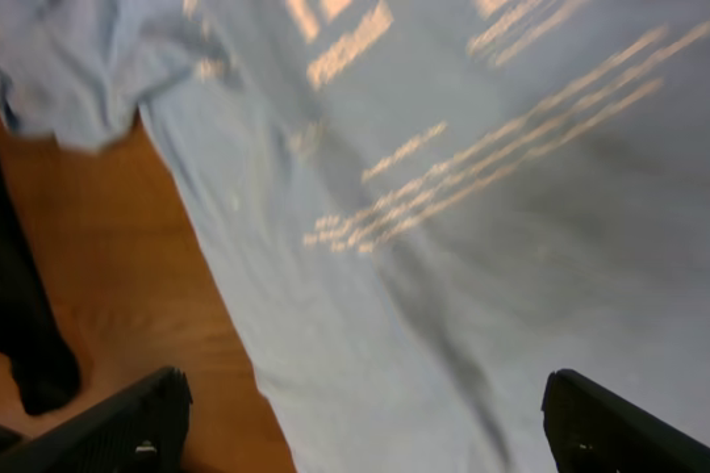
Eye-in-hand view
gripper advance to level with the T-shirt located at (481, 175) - 0.14 m
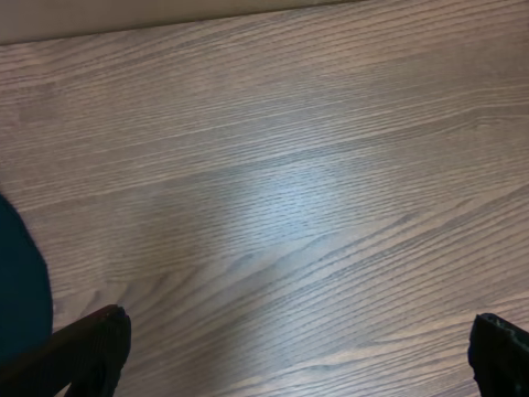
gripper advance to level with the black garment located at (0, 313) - 0.17 m
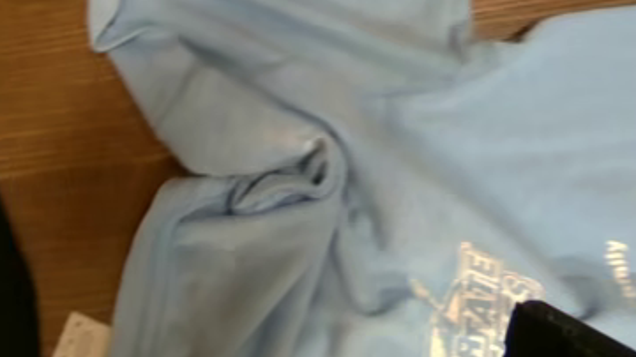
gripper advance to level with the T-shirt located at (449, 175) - 0.16 m
